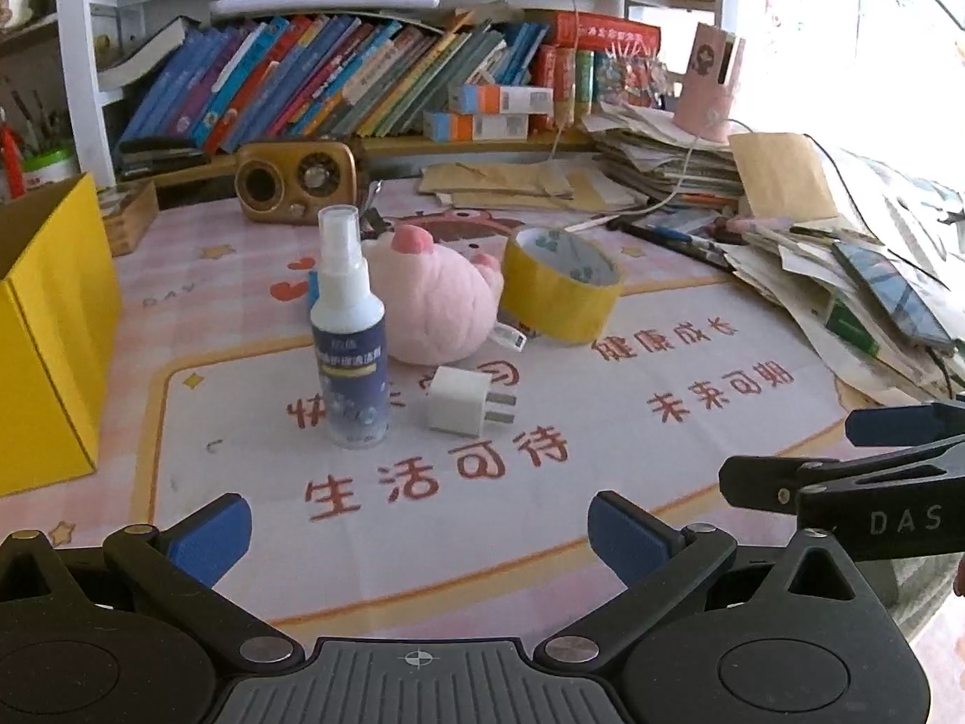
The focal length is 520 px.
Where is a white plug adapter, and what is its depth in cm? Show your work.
Position in the image: (469, 399)
Endpoints: (465, 434), (476, 371)
Apparent size = sqrt((476 - 465)^2 + (434 - 371)^2) = 64 px
Actual size ≈ 3.3 cm
Distance = focal length * actual size / apparent size = 520 * 3.3 / 64 = 26.8 cm
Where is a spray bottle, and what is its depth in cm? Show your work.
Position in the image: (349, 336)
Endpoints: (312, 328), (385, 324)
Apparent size = sqrt((385 - 312)^2 + (328 - 324)^2) = 73 px
Actual size ≈ 3.2 cm
Distance = focal length * actual size / apparent size = 520 * 3.2 / 73 = 22.8 cm
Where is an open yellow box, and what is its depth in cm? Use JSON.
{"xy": [1, 336], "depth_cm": 17.4}
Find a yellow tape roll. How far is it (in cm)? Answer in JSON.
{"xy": [559, 284], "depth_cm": 31.1}
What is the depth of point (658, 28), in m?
0.687
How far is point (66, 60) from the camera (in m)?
0.435
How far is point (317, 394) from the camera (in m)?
0.295
